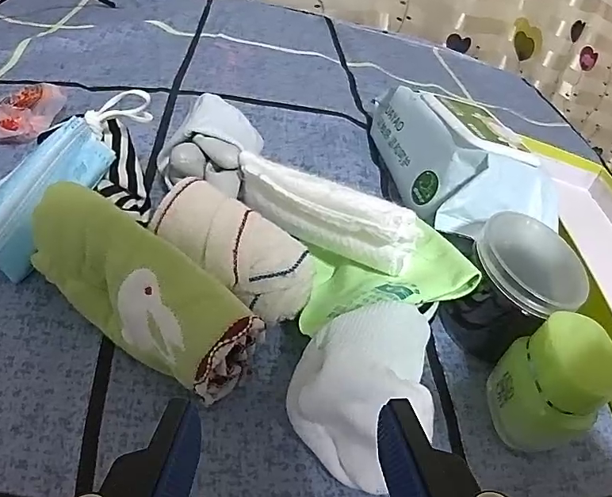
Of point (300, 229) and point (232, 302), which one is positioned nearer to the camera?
point (232, 302)

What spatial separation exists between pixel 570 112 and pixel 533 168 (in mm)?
727

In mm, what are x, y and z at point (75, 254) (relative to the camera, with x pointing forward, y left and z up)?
(186, 95, -1)

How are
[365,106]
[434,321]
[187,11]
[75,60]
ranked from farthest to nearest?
[187,11] → [365,106] → [75,60] → [434,321]

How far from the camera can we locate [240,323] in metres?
0.169

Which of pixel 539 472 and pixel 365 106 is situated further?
pixel 365 106

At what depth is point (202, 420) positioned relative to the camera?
0.627 feet

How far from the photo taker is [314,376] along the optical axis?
0.591 ft

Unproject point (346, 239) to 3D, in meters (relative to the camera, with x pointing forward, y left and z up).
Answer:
(0.248, -0.021, 0.005)

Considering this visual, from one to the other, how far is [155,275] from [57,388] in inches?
2.70

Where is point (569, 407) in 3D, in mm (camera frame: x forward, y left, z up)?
(190, -120, -69)

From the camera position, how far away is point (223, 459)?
0.181 meters

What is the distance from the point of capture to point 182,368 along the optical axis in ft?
0.561

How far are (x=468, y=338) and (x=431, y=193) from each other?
0.098 m

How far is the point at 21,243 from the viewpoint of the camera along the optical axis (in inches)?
7.97

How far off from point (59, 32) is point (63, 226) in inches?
14.03

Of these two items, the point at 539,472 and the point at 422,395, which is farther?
the point at 539,472

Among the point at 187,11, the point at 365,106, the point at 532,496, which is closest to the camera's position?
the point at 532,496

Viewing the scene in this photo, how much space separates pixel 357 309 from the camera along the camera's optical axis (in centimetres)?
19.7

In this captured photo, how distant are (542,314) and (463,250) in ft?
0.220

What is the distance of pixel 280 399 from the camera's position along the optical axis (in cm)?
20.7

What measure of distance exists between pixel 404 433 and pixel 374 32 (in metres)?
0.634

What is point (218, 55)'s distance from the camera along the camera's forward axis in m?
0.450
